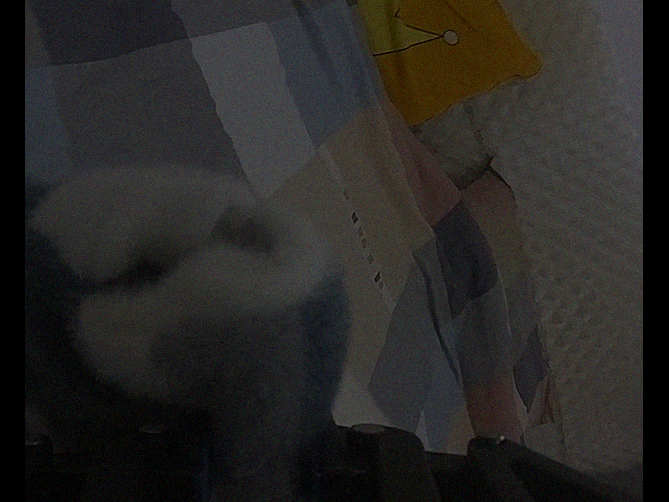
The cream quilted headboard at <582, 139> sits 1.22 meters from the camera.
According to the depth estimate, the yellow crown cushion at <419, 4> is 1.03 meters from the camera.
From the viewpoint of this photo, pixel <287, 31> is 0.71 meters away.
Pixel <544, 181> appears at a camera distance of 1.28 meters.
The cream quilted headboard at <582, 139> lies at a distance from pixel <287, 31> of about 0.83 meters.
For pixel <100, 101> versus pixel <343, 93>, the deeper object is pixel <343, 93>.
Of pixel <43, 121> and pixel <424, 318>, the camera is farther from pixel <424, 318>.
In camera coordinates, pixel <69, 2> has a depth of 0.34 meters.
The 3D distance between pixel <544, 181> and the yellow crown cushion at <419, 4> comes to 0.51 meters.
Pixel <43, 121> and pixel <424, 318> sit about 0.74 meters from each other.
